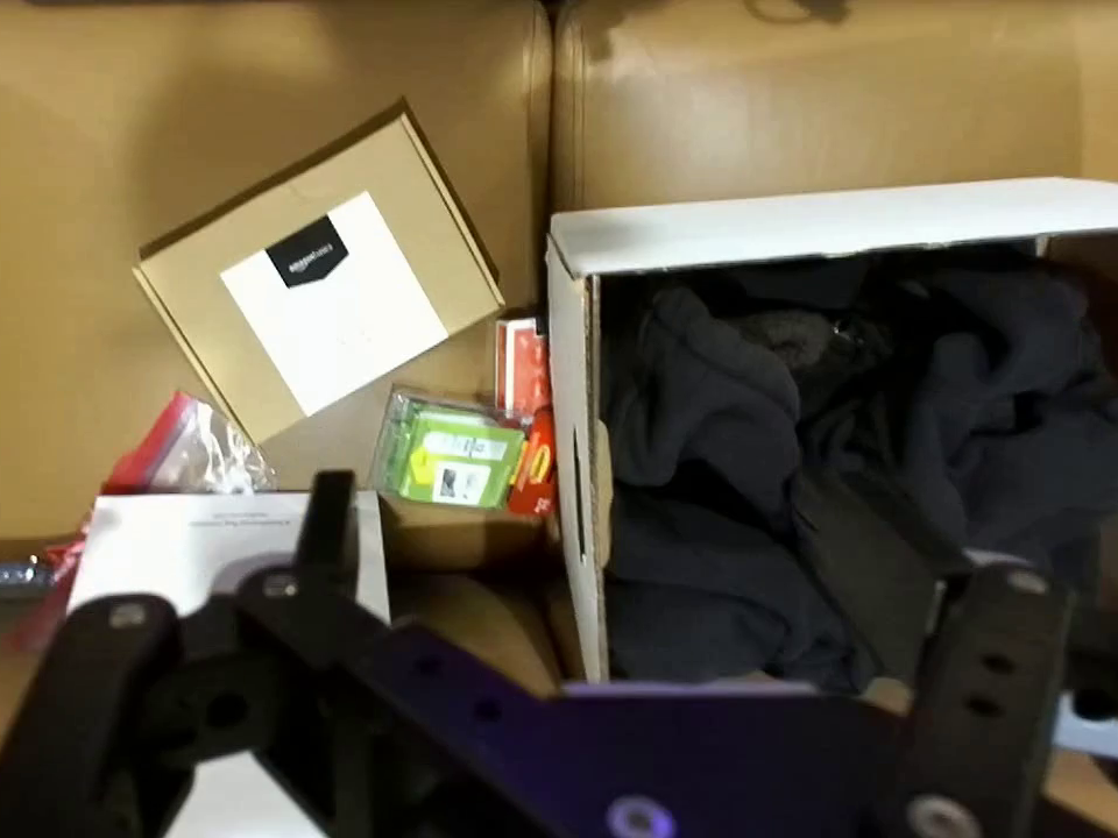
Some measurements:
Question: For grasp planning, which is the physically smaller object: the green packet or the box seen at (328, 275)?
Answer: the green packet

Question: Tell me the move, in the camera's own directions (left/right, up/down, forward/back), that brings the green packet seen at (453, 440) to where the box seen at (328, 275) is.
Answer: left 3.8in; up 5.0in; back 2.0in

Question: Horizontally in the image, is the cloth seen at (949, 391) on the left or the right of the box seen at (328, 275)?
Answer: right

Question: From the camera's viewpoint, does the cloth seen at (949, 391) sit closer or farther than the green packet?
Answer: closer

